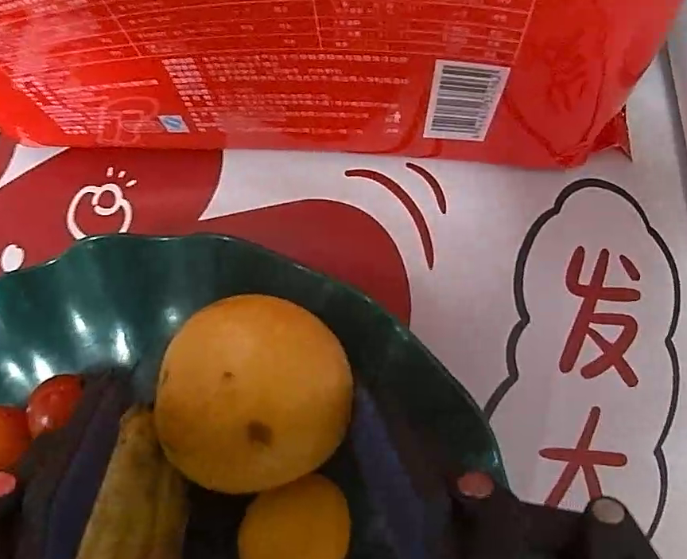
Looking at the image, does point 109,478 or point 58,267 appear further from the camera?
point 58,267

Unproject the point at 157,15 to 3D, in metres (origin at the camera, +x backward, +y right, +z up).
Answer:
(-0.108, -0.046, 0.070)

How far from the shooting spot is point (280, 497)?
4.85 inches

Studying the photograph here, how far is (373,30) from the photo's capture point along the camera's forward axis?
11.5 cm

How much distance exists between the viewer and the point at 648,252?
0.172 meters

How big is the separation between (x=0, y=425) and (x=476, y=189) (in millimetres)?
195

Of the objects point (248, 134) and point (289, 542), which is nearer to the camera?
point (289, 542)

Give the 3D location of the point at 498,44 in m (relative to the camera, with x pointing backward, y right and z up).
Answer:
(-0.115, 0.045, 0.061)

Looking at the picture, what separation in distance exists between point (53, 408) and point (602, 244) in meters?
0.208

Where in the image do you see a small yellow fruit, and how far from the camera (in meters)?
(295,532), 0.118 meters

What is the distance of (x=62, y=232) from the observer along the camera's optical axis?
0.596ft

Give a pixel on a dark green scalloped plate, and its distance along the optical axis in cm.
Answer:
(75, 287), 14.9 cm

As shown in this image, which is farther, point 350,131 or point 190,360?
point 350,131

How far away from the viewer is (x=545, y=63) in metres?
0.120

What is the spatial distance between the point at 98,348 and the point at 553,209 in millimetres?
178

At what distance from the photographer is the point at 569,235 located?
17.5cm

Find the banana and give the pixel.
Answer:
(122,542)

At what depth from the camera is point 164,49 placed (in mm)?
122

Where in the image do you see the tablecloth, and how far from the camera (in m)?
(591, 335), 0.164 m

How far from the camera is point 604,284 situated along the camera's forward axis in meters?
0.169

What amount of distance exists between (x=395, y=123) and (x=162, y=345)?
0.107 m
